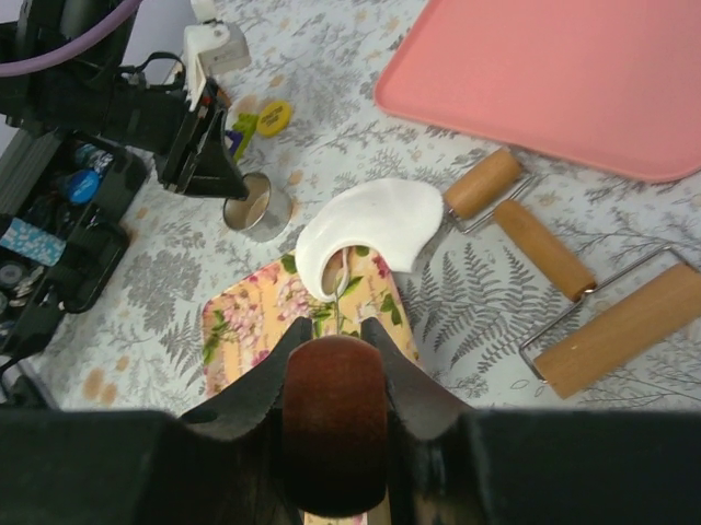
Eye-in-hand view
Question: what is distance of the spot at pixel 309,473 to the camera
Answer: 9.4 cm

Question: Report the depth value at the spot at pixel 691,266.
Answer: 28.1 cm

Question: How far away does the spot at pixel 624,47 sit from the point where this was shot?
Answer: 37.9 cm

